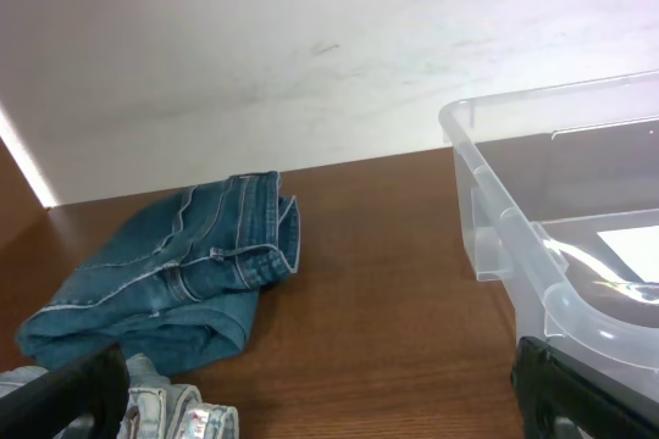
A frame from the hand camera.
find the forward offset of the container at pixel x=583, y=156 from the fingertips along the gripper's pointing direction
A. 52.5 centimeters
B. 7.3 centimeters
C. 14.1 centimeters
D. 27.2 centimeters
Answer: D
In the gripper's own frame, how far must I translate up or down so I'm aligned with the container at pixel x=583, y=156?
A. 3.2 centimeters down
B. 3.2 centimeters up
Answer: A
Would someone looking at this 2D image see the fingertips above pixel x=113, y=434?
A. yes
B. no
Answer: A
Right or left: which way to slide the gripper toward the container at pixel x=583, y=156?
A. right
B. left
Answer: A
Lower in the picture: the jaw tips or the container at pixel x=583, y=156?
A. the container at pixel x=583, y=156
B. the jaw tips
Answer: B
